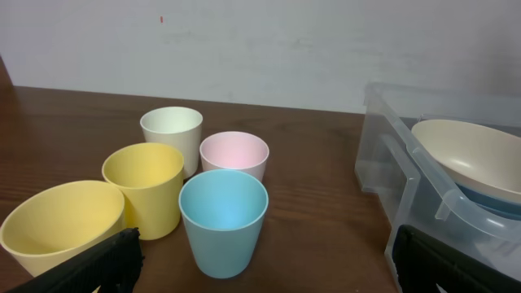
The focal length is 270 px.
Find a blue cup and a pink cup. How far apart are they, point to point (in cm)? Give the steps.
Blue cup: pixel (223, 196), depth ≈ 27.3 cm
Pink cup: pixel (232, 150), depth ≈ 33.5 cm
Gap across the image ≈ 4.7 cm
Depth gap = 33.5 − 27.3 = 6.2 cm
Straight-line distance = √(gap across the image² + depth gap²) = √(4.7² + 6.2²) = 7.8 cm
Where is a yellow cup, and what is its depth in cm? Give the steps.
Position in the image: (142, 168)
Opposite edges: (132, 145), (174, 228)
Span in pixels = √((174 − 132)² + (228 − 145)²) = 93 px
Actual span ≈ 10.1 cm
Distance from the camera = focal length × actual span / span in pixels = 270 × 10.1 / 93 = 29.3 cm
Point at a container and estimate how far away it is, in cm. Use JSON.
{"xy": [418, 194], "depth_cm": 23.8}
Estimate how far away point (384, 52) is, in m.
0.544
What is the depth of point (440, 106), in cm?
37.3
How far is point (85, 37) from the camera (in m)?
0.546
